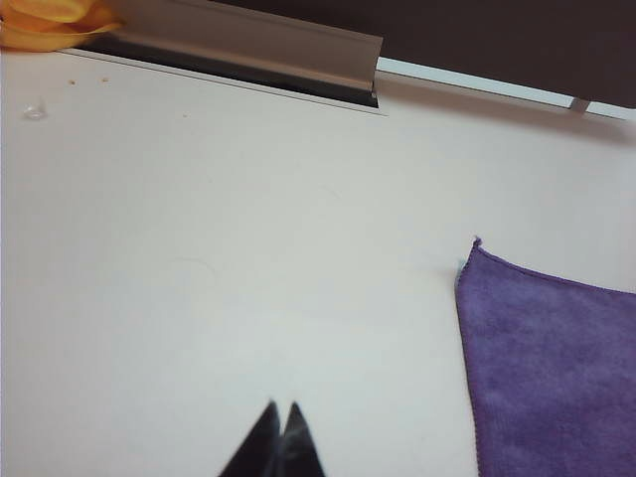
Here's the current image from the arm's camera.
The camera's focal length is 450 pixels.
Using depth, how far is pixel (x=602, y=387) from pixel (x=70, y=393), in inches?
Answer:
around 11 inches
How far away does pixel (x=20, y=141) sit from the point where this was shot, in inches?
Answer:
around 14 inches
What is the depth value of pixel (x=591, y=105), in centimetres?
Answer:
around 69 centimetres
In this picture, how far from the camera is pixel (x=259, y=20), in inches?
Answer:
around 22 inches
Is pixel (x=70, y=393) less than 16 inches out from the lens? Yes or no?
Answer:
yes
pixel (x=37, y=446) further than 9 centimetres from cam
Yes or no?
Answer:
yes
